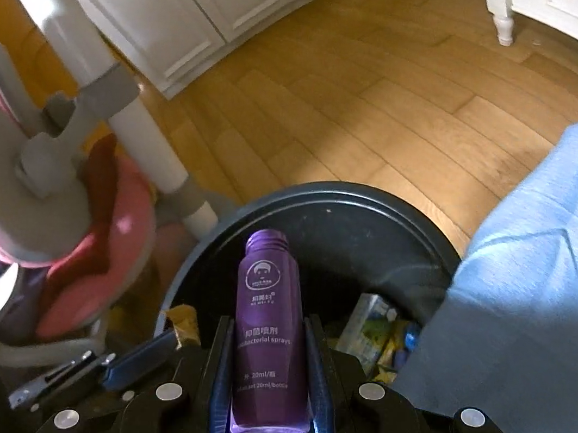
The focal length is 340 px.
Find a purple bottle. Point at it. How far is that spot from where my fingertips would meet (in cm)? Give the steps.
Where the fingertips would meet: pixel (267, 342), depth ≈ 12.9 cm
Purple bottle: pixel (266, 338), depth ≈ 11.0 cm
Forward = object depth − fingertip depth = 11.0 − 12.9 = -1.9 cm
Right of the fingertips ≈ 0.0 cm
Down from the fingertips ≈ -0.7 cm
Straight-line distance = √(forward² + right² + down²) = √((-1.9)² + 0.0² + (-0.7)²) = 2.0 cm
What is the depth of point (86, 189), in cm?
59.0
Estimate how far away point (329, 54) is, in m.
1.178
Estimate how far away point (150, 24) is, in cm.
133.1
